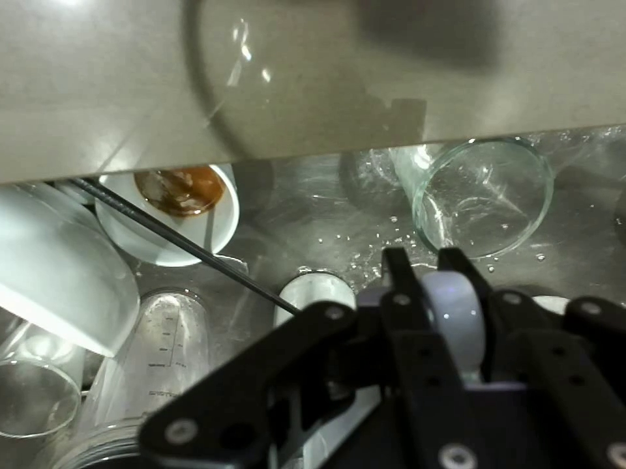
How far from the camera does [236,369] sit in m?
0.10

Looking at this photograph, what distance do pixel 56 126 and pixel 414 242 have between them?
1.053 ft

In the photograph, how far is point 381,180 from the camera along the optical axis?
0.40m

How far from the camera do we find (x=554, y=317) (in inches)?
4.92

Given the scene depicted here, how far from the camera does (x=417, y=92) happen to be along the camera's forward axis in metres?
0.18

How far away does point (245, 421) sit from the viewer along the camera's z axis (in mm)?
88

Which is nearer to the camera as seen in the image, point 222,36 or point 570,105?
point 222,36

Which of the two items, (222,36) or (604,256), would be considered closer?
(222,36)

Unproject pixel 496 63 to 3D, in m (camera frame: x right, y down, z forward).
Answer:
(0.069, -0.064, 0.175)

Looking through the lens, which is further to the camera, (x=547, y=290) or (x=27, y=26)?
(x=547, y=290)

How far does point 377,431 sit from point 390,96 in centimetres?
12.9

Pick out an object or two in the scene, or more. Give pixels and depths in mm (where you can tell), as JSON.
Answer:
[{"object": "handle", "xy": [458, 320], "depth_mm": 132}, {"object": "drinking glass", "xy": [483, 202]}]

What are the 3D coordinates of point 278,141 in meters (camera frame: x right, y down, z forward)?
(-0.013, -0.035, 0.182)

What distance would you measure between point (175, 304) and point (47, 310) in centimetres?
14.3

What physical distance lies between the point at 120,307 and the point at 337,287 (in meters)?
0.18

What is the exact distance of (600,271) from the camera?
466mm

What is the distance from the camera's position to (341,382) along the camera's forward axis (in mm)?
122

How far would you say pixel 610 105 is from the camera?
187mm
